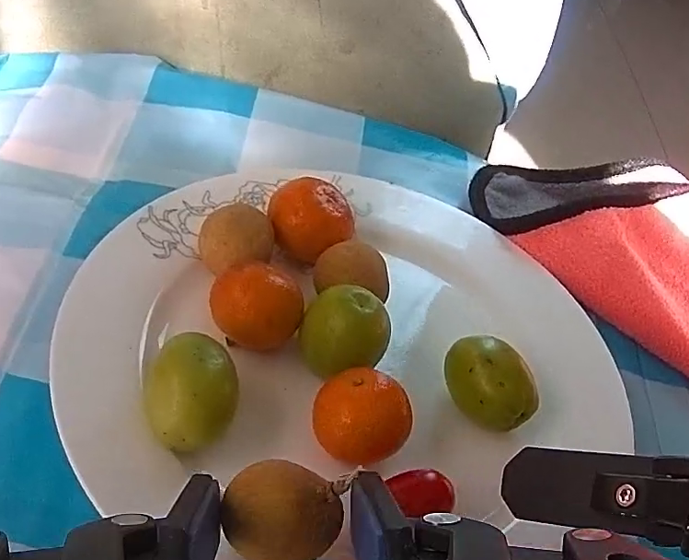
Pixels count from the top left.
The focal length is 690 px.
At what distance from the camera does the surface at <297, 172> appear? It's 301 mm away.
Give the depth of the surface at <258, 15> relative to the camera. It's 328 mm away.
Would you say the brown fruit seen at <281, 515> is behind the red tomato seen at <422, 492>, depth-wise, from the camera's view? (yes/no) No.
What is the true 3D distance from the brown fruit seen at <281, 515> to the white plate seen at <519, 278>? I get 176 mm.
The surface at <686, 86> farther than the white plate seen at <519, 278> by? Around 1210 mm, I think.
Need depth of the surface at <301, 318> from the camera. 226 mm.
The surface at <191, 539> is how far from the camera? Looks like 107 mm.
